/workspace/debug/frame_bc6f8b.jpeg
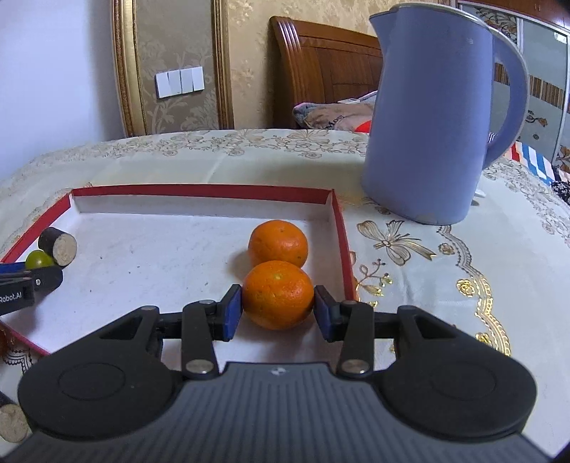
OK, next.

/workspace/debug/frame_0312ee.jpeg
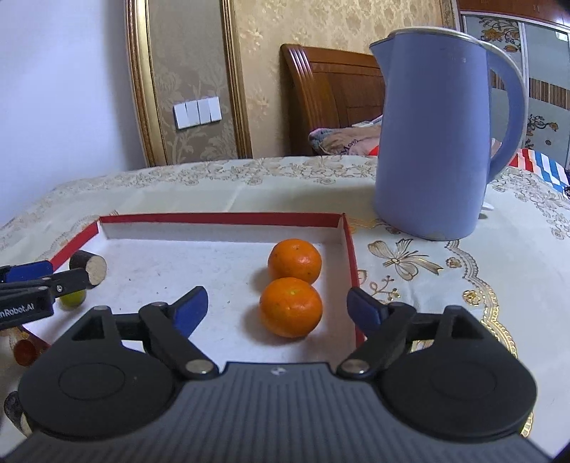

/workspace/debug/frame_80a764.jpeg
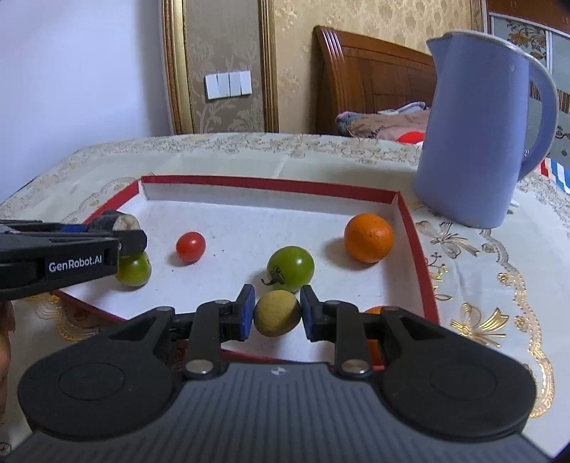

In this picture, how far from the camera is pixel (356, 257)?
215 millimeters
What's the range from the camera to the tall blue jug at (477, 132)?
221 millimeters
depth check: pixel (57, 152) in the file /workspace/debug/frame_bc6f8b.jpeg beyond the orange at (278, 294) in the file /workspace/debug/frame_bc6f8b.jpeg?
Yes
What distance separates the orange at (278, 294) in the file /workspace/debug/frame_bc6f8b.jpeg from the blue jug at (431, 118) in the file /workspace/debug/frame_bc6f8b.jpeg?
219 millimeters
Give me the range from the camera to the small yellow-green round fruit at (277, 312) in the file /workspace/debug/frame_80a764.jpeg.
122 millimeters
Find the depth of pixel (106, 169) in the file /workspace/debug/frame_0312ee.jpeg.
841 millimeters
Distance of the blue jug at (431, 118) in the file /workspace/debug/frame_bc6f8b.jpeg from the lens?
210 millimeters
